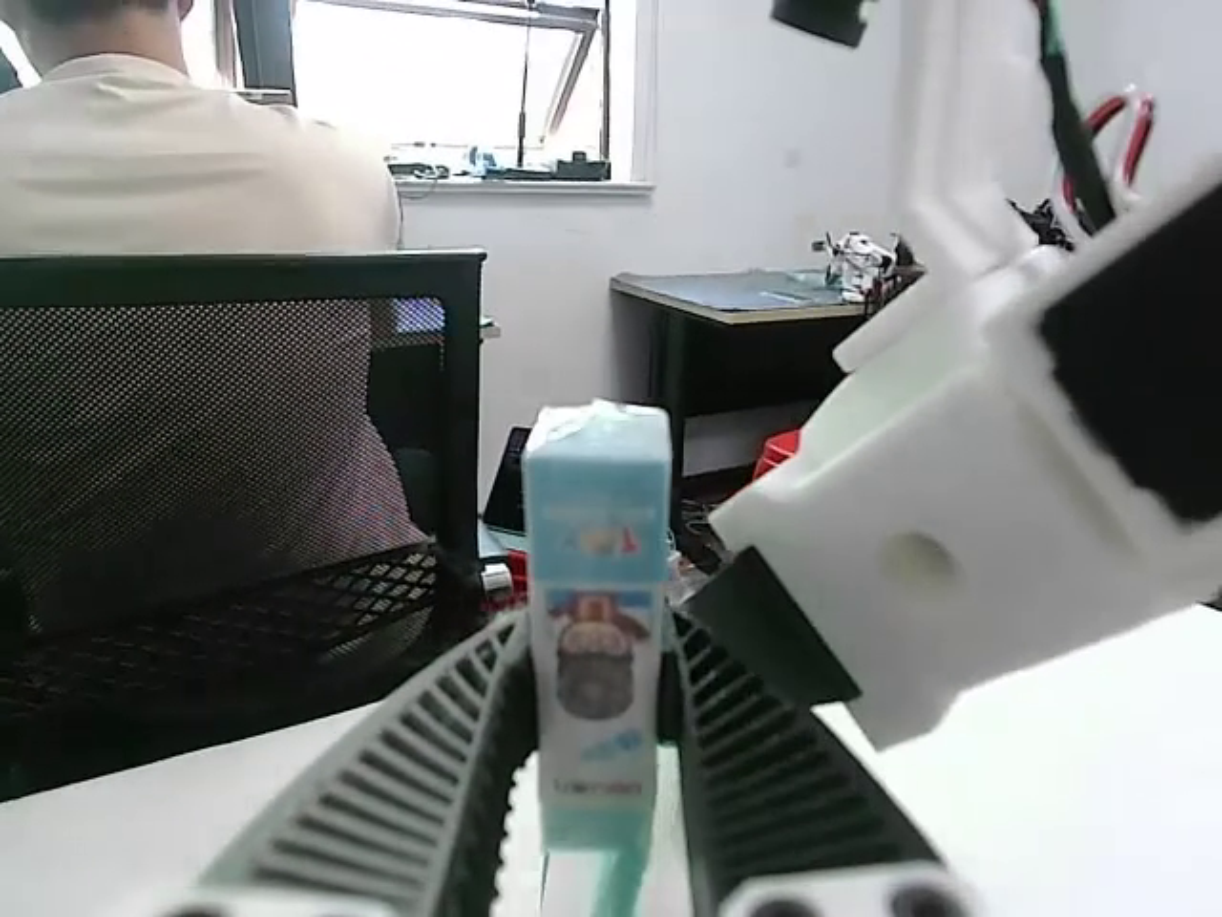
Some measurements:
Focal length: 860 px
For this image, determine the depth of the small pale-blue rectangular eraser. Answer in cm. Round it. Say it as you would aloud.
Eleven centimetres
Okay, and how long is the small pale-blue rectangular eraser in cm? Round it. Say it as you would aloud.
Six centimetres
